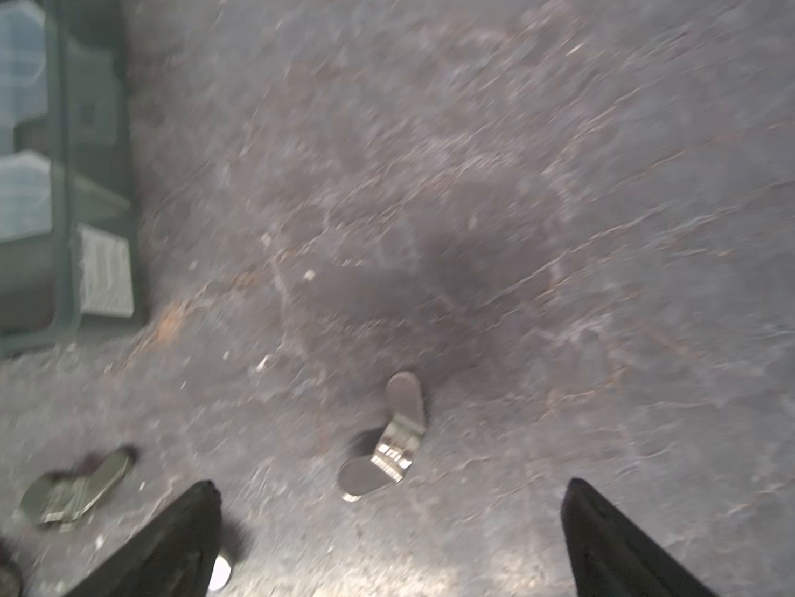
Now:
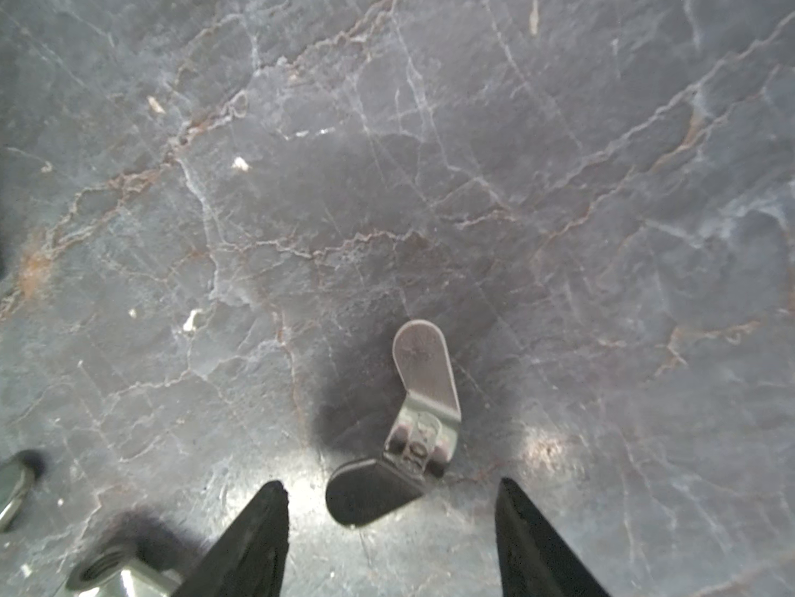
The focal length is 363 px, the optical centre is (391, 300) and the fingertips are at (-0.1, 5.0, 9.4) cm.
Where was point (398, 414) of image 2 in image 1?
[385, 429]
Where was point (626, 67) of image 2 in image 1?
[518, 249]
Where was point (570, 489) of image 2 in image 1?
[492, 493]
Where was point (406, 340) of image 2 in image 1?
[395, 384]
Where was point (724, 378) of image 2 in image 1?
[579, 424]
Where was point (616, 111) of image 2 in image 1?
[513, 270]
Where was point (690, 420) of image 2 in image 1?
[563, 450]
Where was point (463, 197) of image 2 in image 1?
[433, 306]
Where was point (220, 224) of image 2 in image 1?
[291, 307]
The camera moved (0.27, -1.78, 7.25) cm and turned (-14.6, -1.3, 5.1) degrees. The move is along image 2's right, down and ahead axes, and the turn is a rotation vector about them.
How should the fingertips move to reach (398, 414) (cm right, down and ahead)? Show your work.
In image 1: (385, 429)
Lens distortion: small
Corrected for the turn = (385, 429) rotated by (14.6, 1.3, -5.1) degrees = (400, 331)
Shift in y = 331 - 414 = -83 px
Pixels from centre = 331 - 300 = 31 px
Depth = (focal length * move down - pixels from centre * move ahead) / shift = (363 * (-1.78) - 31 * 7.25) / (-83) = (-646.14 - 224.75) / (-83) = -870.89 / (-83) = 10.5 cm
Right of the camera ~ 0.2 cm
Down from the camera ~ 3.1 cm
From the fingertips = (right, down, depth) - fingertips = (0.2, 3.1, 10.5) - (-0.1, 5.0, 9.4) = (0.3, -1.9, 1.1) cm
Between the fingers? no
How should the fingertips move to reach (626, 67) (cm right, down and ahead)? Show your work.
In image 1: (518, 249)
Lens distortion: small
Corrected for the turn = (518, 249) rotated by (14.6, 1.3, -5.1) degrees = (528, 135)
Shift in x = 528 - 626 = -98 px
Pixels from centre = 528 - 391 = 137 px
Depth = (focal length * move right - pixels from centre * move ahead) / shift = (363 * 0.27 - 137 * 7.25) / (-98) = (98.01 - 993.25) / (-98) = -895.24 / (-98) = 9.1 cm
Right of the camera ~ 5.9 cm
Down from the camera ~ -5.5 cm
From the fingertips = (right, down, depth) - fingertips = (5.9, -5.5, 9.1) - (-0.1, 5.0, 9.4) = (6.0, -10.5, -0.3) cm
Between the fingers? no
